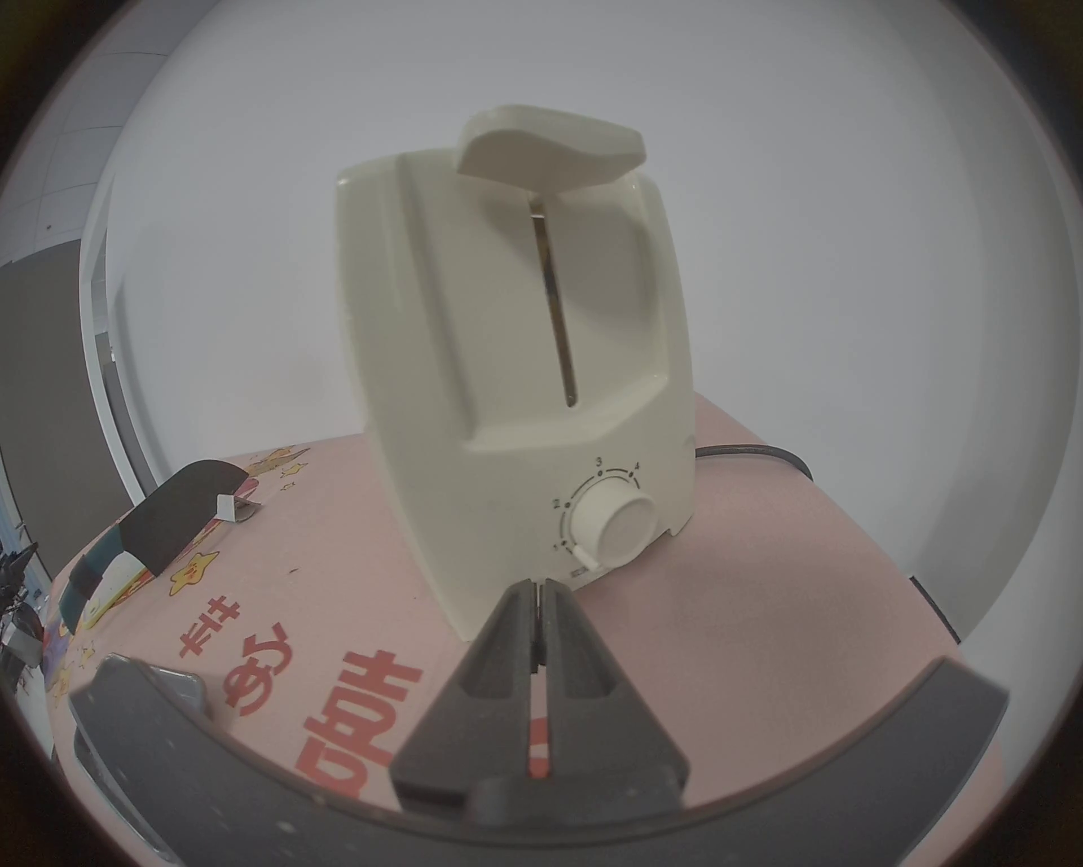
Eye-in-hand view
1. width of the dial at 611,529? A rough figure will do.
Something like 3 cm.
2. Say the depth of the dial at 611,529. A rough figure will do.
9 cm, roughly.
